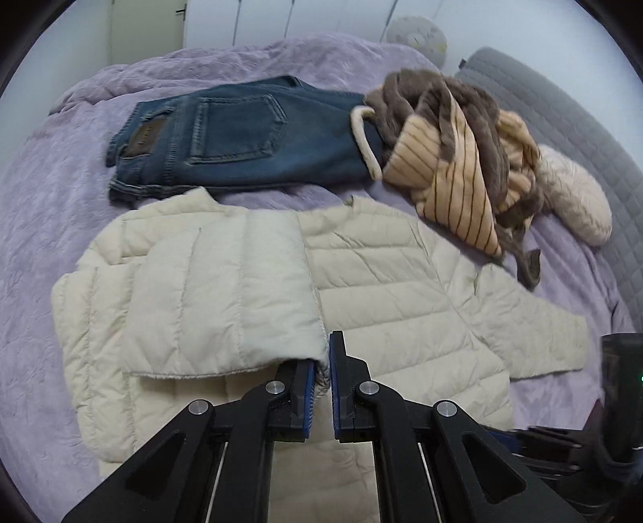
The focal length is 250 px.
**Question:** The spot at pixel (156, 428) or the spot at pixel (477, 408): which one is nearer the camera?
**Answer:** the spot at pixel (156, 428)

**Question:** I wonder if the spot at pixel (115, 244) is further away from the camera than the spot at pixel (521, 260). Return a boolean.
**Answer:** false

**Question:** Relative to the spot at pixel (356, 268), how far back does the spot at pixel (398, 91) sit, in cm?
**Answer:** 10 cm

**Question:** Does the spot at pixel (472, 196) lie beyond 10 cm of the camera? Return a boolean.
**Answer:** true

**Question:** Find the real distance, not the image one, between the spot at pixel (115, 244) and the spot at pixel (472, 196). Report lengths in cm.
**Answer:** 43 cm

